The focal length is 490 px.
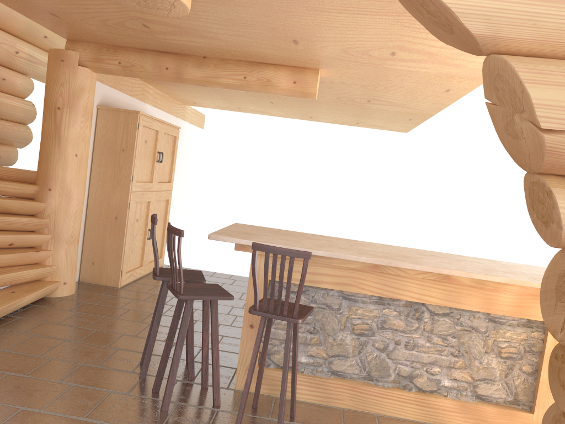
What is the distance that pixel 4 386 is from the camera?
356cm

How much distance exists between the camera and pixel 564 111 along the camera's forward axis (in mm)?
2038

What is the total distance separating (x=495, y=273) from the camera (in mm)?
3817

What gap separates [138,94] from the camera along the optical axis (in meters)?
7.87

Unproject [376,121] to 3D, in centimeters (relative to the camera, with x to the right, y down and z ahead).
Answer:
(172, -166, 899)

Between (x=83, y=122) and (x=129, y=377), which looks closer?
(x=129, y=377)

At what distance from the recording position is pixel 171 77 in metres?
5.68

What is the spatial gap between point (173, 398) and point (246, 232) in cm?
145

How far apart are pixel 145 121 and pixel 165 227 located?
2.17m

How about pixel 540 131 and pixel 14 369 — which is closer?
pixel 540 131

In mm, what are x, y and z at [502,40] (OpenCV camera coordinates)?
(984, -769, 2190)

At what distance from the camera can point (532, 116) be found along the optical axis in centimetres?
209

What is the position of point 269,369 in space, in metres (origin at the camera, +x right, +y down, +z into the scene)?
(-0.11, 1.29, 4.02)

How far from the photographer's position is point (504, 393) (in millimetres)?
3876

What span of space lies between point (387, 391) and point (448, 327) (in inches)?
27.9

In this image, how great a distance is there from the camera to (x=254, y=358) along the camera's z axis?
11.1ft

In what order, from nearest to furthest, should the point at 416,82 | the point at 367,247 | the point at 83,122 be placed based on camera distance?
the point at 367,247 → the point at 416,82 → the point at 83,122

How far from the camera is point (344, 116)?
8.83 m

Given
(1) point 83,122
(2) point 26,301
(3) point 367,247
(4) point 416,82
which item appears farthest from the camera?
(1) point 83,122

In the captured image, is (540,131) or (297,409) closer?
(540,131)

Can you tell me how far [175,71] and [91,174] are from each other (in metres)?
2.02

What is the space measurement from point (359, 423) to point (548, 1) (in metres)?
3.05

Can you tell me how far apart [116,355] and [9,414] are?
123 centimetres
